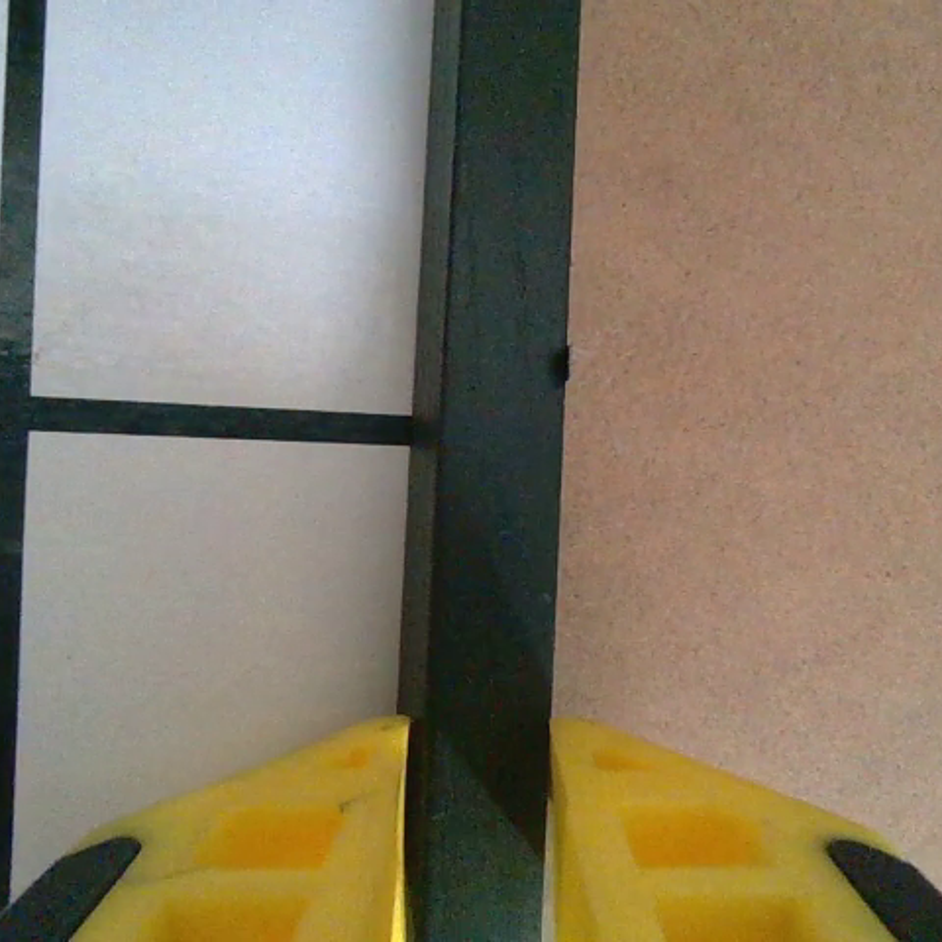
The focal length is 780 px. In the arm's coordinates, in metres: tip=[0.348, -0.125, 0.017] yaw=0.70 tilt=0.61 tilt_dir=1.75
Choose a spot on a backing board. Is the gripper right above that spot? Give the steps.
Backing board: pixel (825, 393)
Where the gripper would land: (478, 758)
Offset right in the image ≈ 0.054 m
Offset up in the image ≈ 0.047 m
Image right, in the arm's axes = (cos(yaw), sin(yaw)) = (cos(0.70), sin(0.70)) = (0.765, 0.644)
Image up, in the arm's axes = (-sin(yaw), cos(yaw)) = (-0.644, 0.765)
Move = offset right × image right + offset up × image up = 0.054 × (0.765, 0.644) + 0.047 × (-0.644, 0.765) = (0.011, 0.071) m
New position = tip + move = (0.348, -0.125) + (0.011, 0.071) = (0.359, -0.054) m
Length of the move = √(0.011² + 0.071²) = 0.072 m
Lined up (within 0.02 m)? 0.072 ≥ 0.02, so no
